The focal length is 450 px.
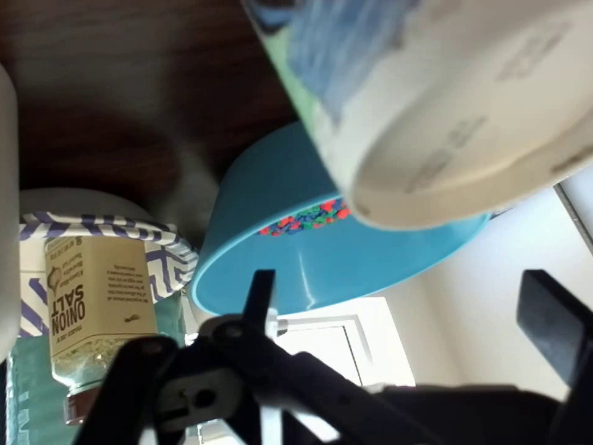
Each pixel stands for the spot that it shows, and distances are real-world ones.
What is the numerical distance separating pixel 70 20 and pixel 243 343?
0.441ft

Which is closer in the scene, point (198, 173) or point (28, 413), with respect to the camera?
point (198, 173)

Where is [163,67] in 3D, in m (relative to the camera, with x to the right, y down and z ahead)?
(-0.056, -0.066, 0.196)

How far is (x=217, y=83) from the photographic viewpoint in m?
0.21

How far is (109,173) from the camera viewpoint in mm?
249

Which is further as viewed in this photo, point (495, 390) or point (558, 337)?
point (558, 337)

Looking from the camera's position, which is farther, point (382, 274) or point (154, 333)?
point (382, 274)

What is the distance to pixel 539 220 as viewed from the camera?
1371 millimetres

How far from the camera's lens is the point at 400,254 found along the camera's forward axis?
31.4cm

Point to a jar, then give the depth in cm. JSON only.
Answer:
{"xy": [102, 296], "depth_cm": 24.1}

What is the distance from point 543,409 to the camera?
3.41 inches

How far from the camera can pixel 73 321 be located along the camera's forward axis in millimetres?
236

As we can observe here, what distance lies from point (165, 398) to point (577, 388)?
3.22 inches

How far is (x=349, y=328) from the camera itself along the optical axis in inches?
56.03

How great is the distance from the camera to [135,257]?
0.865 ft

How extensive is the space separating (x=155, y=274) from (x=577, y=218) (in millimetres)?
1354

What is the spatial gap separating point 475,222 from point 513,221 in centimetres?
130.7

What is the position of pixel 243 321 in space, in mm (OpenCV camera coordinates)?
(-14, 26, 118)
